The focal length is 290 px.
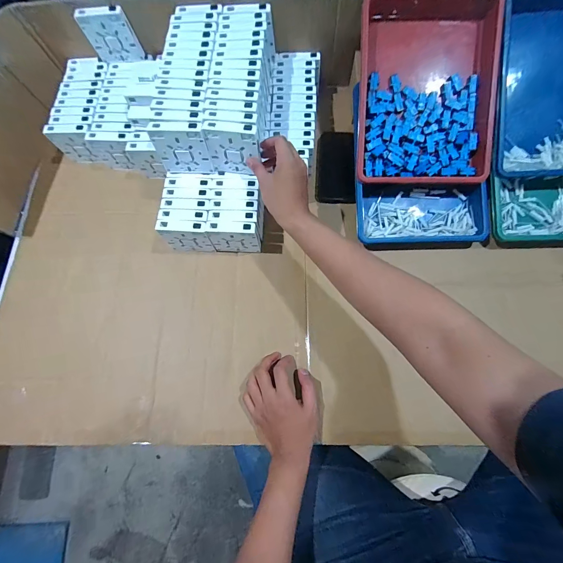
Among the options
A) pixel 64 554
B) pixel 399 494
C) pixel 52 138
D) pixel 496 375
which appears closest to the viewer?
pixel 496 375

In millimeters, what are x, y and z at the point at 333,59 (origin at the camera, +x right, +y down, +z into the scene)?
(109, -468, 612)

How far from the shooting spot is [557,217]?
0.535 m

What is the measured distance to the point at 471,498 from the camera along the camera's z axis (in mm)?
421

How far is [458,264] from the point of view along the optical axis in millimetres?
596

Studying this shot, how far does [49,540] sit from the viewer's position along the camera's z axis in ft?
3.651

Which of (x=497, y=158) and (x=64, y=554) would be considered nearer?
(x=497, y=158)

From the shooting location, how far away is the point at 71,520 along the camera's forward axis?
1121mm

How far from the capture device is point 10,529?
1139 millimetres

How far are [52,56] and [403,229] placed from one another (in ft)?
2.637

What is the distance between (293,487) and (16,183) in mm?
781

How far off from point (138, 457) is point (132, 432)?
825 mm

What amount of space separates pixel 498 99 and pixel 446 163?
4.95 inches

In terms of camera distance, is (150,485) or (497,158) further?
(150,485)

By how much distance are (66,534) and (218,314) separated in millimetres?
1238

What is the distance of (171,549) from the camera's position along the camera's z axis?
1066 millimetres

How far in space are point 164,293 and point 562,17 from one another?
0.851m

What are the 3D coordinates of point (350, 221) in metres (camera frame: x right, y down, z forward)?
(0.140, -0.121, 0.583)

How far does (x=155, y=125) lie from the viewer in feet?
1.516

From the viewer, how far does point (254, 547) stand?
0.349 m

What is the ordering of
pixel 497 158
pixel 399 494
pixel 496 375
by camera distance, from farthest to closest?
pixel 497 158, pixel 399 494, pixel 496 375

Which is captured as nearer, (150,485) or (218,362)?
(218,362)

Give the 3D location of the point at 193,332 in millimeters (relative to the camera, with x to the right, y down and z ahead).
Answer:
(-165, 97, 557)
